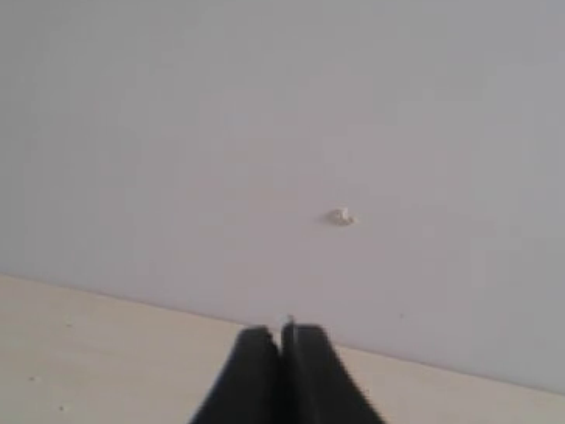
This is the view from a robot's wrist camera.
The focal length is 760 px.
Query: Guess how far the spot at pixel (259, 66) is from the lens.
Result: I'd say 59.9 cm.
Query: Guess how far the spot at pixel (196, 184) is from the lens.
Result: I'd say 63.8 cm.
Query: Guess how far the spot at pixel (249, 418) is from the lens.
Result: I'd say 8.9 cm.
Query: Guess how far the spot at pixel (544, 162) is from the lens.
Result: I'd say 63.3 cm.
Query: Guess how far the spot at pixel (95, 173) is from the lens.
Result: I'd say 63.4 cm.
